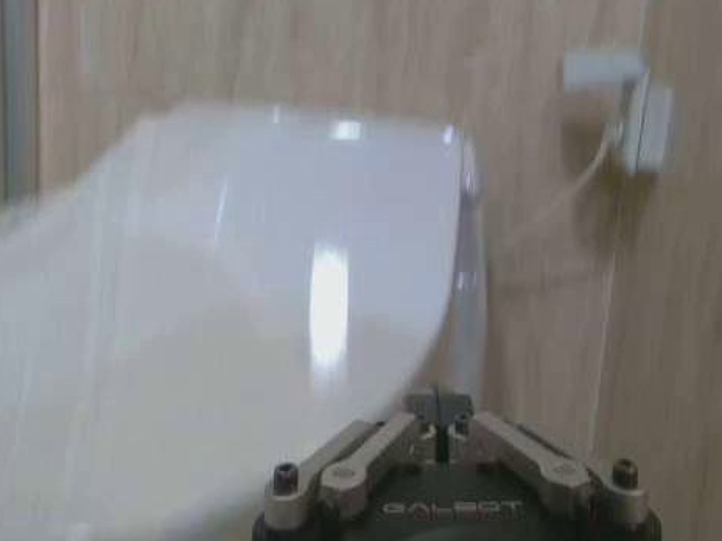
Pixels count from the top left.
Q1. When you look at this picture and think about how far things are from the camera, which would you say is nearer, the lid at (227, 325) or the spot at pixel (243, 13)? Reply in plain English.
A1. That would be the lid at (227, 325).

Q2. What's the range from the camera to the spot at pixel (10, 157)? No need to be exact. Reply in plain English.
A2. Approximately 39in.

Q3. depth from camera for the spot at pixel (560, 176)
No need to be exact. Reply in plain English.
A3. Depth: 33in.

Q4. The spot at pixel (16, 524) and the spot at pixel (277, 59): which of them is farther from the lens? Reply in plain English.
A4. It's the spot at pixel (277, 59).

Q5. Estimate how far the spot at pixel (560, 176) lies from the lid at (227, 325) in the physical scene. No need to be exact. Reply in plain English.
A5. Approximately 27in.

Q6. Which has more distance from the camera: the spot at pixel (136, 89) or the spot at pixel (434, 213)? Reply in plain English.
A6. Farther: the spot at pixel (136, 89)

